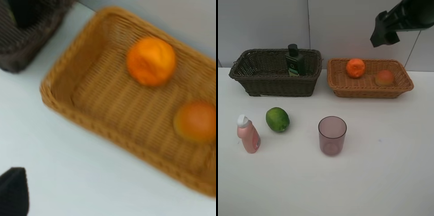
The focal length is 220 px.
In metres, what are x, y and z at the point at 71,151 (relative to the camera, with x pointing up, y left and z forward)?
(-0.068, 0.057, 0.359)

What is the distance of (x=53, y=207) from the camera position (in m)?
0.329

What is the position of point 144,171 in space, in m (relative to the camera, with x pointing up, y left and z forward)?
(-0.104, -0.060, 0.370)

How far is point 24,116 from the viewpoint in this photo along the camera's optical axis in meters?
0.371

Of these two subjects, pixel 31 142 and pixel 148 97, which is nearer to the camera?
pixel 31 142

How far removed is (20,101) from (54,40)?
13.7cm

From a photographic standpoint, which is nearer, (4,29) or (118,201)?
(118,201)

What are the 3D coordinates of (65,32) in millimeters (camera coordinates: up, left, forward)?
(148, 83, 441)

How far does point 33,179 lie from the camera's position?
0.337 m

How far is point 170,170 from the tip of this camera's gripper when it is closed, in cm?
23.9

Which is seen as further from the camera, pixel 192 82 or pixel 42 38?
pixel 192 82

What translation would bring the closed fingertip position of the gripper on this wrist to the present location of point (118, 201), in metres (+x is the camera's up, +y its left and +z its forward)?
(-0.104, -0.007, 0.227)

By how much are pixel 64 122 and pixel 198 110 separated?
0.226 metres

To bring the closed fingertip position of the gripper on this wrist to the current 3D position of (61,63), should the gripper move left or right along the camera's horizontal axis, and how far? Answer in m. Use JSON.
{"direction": "left", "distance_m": 0.076}

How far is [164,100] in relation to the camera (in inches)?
16.23

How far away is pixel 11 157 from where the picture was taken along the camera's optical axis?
34.3 cm

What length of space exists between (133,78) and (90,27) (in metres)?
0.120

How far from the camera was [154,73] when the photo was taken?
1.220ft

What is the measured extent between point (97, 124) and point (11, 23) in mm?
246

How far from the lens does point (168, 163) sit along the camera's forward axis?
0.338 m

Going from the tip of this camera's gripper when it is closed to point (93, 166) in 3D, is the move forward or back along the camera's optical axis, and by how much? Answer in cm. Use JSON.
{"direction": "forward", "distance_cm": 23.9}

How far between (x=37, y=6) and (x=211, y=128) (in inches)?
14.11

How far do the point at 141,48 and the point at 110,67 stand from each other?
2.84 inches

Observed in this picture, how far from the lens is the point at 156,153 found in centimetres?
37.7

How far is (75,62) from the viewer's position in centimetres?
35.9
